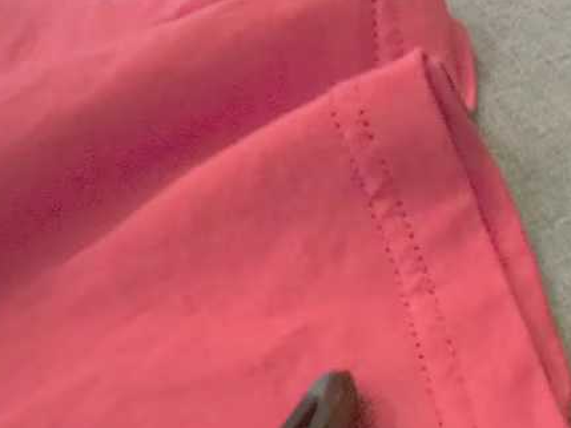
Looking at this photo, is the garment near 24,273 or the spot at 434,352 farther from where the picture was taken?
the garment near 24,273
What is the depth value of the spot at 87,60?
about 0.165 m
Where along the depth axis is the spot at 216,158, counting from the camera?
about 0.146 m
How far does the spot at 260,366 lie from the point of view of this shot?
about 0.120 m
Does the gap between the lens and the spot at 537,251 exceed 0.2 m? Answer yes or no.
no
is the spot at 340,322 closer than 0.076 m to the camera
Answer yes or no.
no
